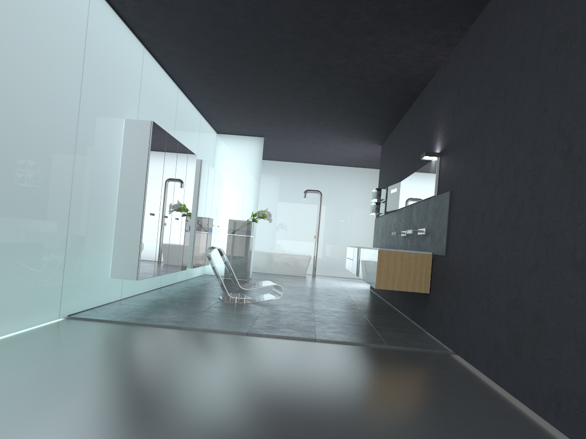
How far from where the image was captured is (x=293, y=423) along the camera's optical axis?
120 inches

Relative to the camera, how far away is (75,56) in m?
5.49

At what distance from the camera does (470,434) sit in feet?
10.3

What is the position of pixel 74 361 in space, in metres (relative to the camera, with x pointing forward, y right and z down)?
(4.00, -1.73, 1.03)

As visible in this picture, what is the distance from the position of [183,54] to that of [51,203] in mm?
3595

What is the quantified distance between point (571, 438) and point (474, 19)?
15.1 feet

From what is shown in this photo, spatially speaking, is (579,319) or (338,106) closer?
(579,319)

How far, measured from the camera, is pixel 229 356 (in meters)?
4.59

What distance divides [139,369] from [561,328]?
9.99ft

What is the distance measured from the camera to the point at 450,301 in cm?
589

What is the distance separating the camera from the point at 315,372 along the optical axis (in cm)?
430

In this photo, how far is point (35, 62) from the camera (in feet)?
15.6

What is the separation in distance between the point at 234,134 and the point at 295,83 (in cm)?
505

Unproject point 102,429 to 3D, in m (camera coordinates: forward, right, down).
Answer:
(2.71, -1.02, 1.07)

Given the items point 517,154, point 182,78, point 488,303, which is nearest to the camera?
point 517,154

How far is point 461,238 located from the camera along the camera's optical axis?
18.6 feet

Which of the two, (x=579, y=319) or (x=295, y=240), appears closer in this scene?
(x=579, y=319)

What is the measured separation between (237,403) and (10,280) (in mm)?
2660

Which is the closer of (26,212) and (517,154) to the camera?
(517,154)

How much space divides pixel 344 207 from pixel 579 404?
46.9 feet

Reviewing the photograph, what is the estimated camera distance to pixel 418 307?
749 cm

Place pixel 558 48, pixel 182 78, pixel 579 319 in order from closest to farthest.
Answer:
pixel 579 319, pixel 558 48, pixel 182 78

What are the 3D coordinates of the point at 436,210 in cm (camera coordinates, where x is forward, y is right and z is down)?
(682, 193, -28)
